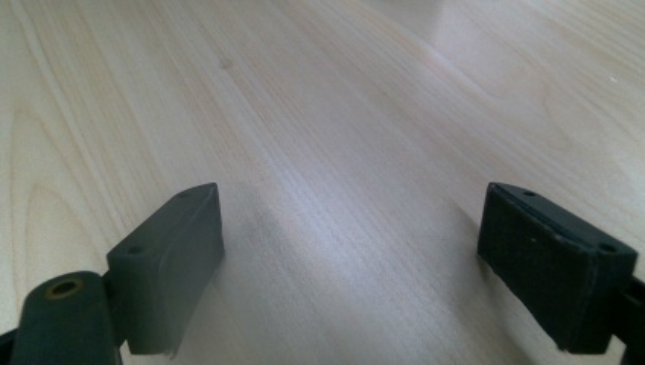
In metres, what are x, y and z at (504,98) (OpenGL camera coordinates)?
(0.073, 0.034, -0.131)

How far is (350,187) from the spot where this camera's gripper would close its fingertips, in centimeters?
0.5

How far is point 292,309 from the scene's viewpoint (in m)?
0.094

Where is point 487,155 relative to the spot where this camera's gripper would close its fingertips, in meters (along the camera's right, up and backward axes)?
(0.051, 0.016, -0.006)

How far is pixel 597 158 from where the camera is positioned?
0.117 m

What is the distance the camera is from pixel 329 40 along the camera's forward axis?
0.488 ft

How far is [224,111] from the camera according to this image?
0.425ft

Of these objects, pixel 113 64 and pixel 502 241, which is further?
pixel 113 64

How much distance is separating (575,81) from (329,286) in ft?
0.430

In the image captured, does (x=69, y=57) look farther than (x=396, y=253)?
Yes

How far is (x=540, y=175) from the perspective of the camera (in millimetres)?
114

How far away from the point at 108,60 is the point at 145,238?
120mm

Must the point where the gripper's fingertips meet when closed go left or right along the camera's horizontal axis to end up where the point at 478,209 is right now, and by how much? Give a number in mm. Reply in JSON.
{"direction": "right", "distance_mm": 43}

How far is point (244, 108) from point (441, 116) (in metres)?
0.077

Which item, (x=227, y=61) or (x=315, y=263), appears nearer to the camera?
(x=315, y=263)

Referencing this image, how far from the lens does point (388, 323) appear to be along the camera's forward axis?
0.092 m

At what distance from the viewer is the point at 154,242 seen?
62 millimetres

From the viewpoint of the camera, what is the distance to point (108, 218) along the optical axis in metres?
0.108

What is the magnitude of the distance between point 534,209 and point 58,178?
5.74 inches

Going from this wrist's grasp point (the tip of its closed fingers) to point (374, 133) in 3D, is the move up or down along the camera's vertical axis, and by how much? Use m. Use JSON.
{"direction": "up", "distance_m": 0.025}

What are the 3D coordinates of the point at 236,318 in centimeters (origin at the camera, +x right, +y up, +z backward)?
(-2.4, -3.8, -9.3)

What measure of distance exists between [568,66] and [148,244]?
169 millimetres

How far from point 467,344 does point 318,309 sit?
0.136 ft

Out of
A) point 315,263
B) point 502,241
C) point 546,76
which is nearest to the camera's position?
point 502,241

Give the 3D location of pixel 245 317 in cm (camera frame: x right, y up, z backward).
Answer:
(-2.1, -3.8, -9.3)

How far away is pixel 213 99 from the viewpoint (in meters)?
0.133

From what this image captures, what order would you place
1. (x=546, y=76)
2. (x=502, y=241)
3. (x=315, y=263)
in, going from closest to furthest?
(x=502, y=241) → (x=315, y=263) → (x=546, y=76)
